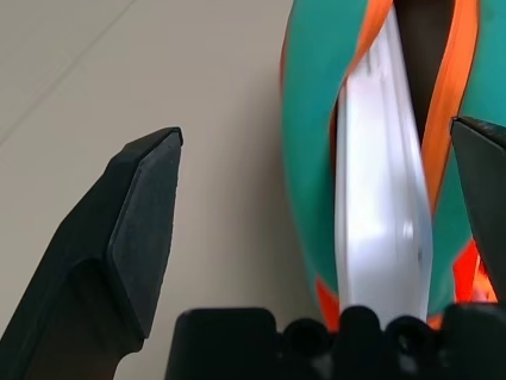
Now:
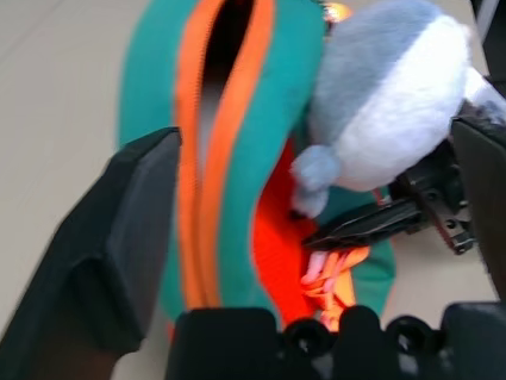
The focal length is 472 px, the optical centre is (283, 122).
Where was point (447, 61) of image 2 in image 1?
out of view
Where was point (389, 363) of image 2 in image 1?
on the gripper
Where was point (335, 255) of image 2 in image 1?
hidden
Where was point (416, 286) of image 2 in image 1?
out of view
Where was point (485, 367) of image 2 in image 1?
on the gripper
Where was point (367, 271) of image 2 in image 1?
out of view
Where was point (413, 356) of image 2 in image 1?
on the gripper
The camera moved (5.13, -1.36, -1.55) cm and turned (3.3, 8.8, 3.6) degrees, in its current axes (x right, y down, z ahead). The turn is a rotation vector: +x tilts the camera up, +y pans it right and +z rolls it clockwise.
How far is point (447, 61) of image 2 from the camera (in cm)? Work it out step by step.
Match in image 1: out of view, so can't triangulate
Depth ≈ 19.6 cm
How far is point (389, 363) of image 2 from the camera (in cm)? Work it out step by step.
Match in image 1: it moves with the camera, so can't triangulate
Depth ≈ 6.2 cm
